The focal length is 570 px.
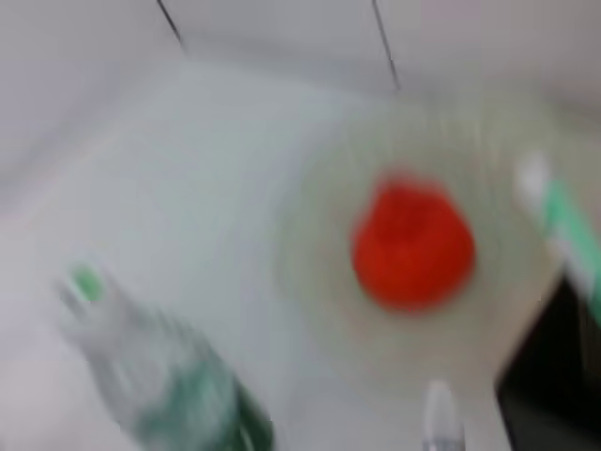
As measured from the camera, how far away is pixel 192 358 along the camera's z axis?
29.2 cm

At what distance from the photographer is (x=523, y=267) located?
1.310 feet

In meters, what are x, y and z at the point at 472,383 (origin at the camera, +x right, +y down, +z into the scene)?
(0.105, 0.099, 0.362)

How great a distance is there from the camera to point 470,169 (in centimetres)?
44.6

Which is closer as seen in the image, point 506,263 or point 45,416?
point 506,263

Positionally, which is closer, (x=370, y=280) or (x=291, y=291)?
(x=370, y=280)

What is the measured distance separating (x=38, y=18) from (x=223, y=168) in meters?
0.331

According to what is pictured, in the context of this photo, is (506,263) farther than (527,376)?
Yes

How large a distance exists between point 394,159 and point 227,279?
18.3 centimetres

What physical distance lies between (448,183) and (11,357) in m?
0.451

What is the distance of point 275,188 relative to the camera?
570mm

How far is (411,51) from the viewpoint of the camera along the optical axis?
1.753ft

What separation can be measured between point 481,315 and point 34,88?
0.643 m

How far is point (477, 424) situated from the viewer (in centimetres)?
34.4

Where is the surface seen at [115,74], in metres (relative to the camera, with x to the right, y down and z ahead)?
(-0.272, -0.216, 0.814)

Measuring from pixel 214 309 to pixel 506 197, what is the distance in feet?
0.844

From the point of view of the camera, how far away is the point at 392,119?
47.8 cm

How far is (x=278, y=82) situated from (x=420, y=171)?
0.295 m

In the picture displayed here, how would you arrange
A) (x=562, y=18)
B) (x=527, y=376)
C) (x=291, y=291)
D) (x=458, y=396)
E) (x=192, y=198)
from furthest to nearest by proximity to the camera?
(x=192, y=198) > (x=291, y=291) > (x=562, y=18) > (x=458, y=396) > (x=527, y=376)

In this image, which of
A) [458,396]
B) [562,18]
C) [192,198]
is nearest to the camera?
[458,396]

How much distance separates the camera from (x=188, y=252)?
560 millimetres

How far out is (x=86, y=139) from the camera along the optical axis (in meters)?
0.810

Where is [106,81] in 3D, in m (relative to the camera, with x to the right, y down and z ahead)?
(-0.282, -0.205, 0.809)
